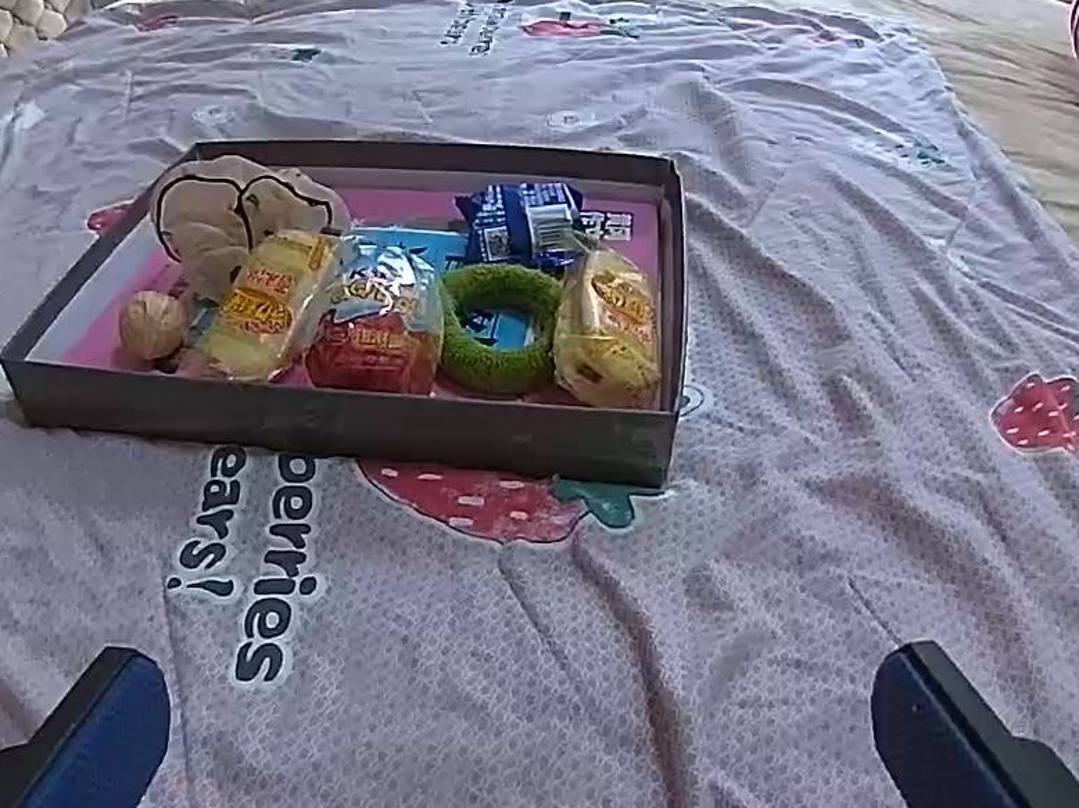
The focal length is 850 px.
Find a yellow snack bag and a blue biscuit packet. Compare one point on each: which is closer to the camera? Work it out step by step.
Yellow snack bag: pixel (606, 316), depth ≈ 34.1 cm
Blue biscuit packet: pixel (522, 222), depth ≈ 42.5 cm
Depths: 34.1 < 42.5
Answer: yellow snack bag
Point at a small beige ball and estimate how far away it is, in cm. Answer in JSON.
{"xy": [153, 322], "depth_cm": 36.7}
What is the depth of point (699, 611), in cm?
26.8
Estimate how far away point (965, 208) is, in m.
0.500
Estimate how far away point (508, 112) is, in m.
0.581
